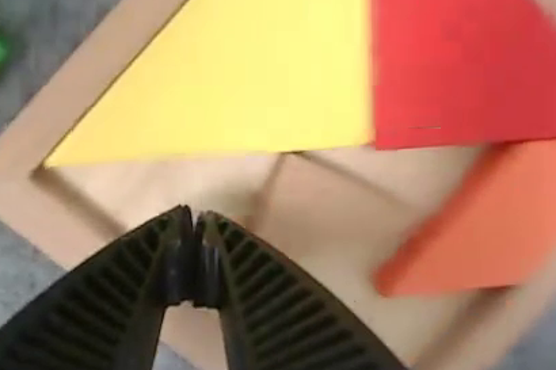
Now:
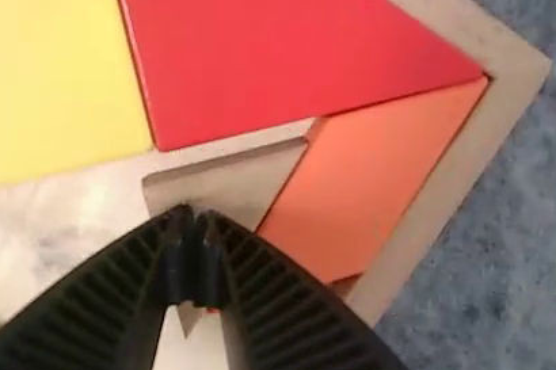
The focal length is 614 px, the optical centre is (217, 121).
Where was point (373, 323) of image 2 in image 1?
[507, 331]
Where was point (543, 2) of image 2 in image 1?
out of view
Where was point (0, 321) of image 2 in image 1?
hidden
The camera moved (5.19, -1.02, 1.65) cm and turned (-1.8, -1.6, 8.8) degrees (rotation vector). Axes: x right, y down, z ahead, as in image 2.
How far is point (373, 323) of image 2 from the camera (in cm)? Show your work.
Same point in image 1: (507, 331)
Lens distortion: small
Corrected for the turn = (507, 331) rotated by (1.8, 1.6, -8.8) degrees = (553, 264)
Disparity in x = 553 - 373 = 180 px
Pixels from centre = 553 - 217 = 336 px
Depth = (focal length · move right - pixels from centre · move ahead) / disparity = (614 · 5.19 - 336 · 1.65) / 180 = (3186.66 - 554.4) / 180 = 2632.26 / 180 = 14.6 cm
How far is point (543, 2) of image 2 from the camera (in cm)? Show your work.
Same point in image 1: out of view, so can't triangulate
Depth ≈ 14.1 cm
